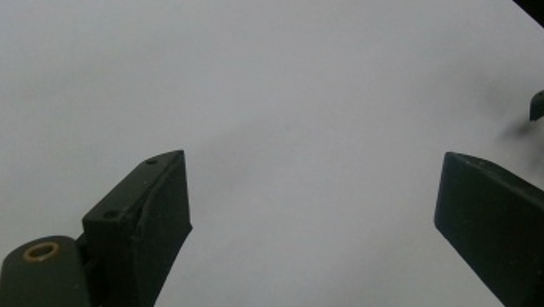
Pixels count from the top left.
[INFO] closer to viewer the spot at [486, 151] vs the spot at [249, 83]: The spot at [249, 83]
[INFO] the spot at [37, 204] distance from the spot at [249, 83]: 6 inches
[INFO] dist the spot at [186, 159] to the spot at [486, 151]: 10 inches
